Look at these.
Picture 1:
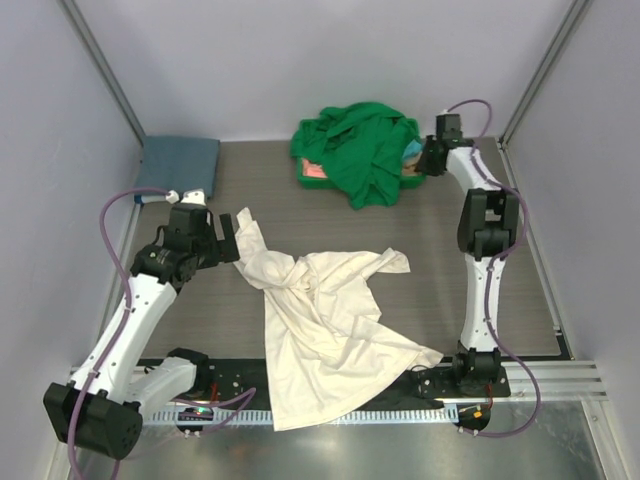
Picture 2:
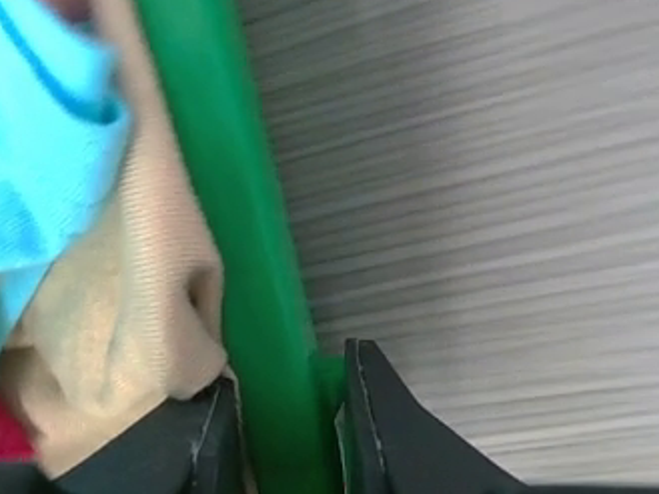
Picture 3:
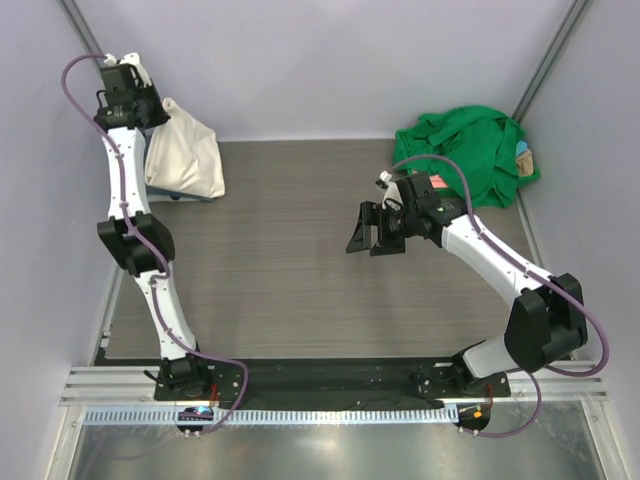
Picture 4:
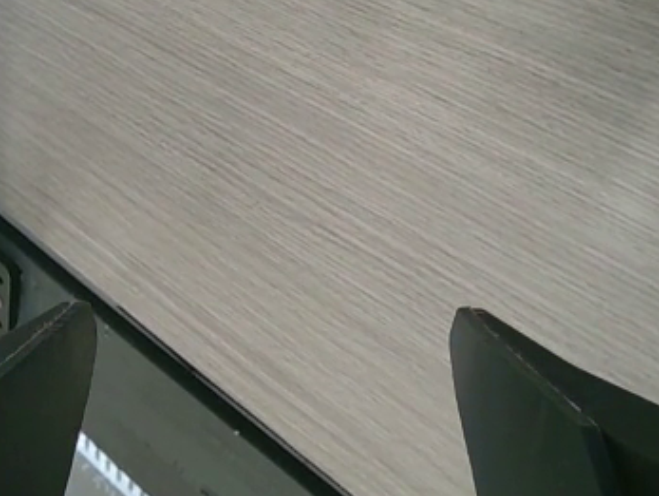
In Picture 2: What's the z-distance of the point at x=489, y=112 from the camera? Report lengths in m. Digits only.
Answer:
0.158
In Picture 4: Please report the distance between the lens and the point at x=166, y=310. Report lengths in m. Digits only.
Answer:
0.409
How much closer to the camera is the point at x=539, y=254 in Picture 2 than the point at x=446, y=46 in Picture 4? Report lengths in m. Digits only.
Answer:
0.100
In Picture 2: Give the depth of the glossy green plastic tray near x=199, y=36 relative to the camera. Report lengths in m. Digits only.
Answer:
0.098
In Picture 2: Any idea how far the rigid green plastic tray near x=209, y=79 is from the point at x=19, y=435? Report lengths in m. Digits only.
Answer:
0.067
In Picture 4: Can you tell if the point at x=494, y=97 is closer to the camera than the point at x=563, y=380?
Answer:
no
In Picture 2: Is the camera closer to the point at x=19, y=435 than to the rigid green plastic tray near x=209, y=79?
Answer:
no
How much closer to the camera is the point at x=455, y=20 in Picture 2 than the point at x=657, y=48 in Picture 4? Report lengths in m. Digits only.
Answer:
0.067
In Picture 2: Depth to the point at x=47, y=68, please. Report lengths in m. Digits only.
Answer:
0.100
